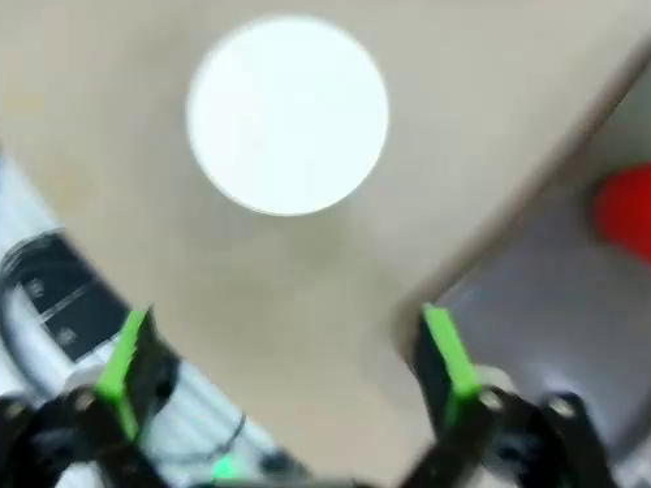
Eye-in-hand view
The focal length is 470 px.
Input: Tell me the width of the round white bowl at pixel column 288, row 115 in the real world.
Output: I'd estimate 11.5 cm.
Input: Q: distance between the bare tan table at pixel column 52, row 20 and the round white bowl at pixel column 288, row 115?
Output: That's roughly 20.3 cm.
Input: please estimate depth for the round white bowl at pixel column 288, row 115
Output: Around 26.8 cm.
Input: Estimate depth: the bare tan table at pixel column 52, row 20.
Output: 31.6 cm or so.
